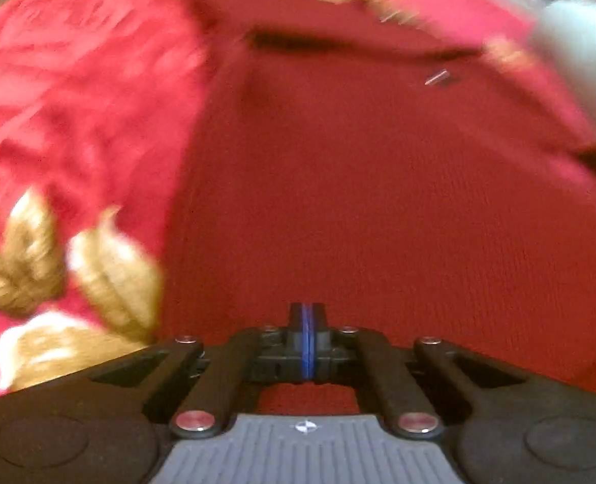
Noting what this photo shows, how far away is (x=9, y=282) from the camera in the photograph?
17.9cm

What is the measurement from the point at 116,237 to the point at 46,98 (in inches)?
5.80

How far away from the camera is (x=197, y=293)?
0.714ft

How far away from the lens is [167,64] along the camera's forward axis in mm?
314

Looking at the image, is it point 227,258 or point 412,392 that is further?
point 227,258

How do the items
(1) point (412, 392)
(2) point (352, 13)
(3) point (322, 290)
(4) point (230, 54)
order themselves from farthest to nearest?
(2) point (352, 13) → (4) point (230, 54) → (3) point (322, 290) → (1) point (412, 392)

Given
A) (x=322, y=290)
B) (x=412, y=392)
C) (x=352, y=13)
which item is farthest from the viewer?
(x=352, y=13)

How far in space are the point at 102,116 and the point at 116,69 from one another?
0.067 meters

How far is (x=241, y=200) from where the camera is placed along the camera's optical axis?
26.0cm

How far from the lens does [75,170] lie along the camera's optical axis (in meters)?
0.226

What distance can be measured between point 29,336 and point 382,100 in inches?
14.99

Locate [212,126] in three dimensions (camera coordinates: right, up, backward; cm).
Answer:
(-6.7, 8.9, -27.9)

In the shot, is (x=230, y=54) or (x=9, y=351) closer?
(x=9, y=351)

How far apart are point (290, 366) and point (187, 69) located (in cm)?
31.1

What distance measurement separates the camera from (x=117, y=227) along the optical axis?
0.224 metres

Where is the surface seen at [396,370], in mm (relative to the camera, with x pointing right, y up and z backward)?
(22, -30, -81)

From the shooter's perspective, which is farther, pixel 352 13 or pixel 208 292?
pixel 352 13

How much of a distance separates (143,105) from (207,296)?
17.2cm

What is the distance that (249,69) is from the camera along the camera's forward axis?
1.065ft

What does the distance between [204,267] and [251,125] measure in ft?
0.435

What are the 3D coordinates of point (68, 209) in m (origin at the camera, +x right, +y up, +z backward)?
(-0.150, 0.019, -0.215)

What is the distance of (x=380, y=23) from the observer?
0.481m

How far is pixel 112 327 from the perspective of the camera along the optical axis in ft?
0.639
